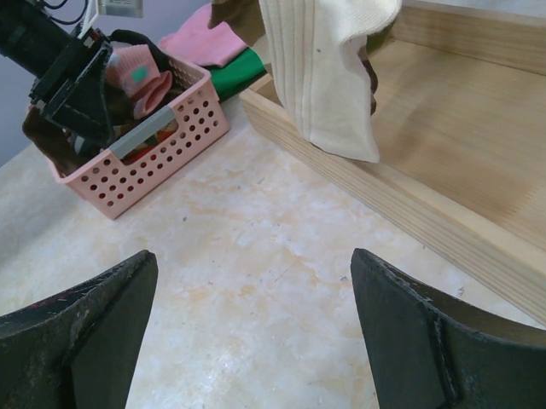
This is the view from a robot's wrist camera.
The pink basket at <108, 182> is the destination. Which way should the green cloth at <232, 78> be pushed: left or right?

Left

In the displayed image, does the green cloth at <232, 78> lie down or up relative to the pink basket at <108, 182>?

Up

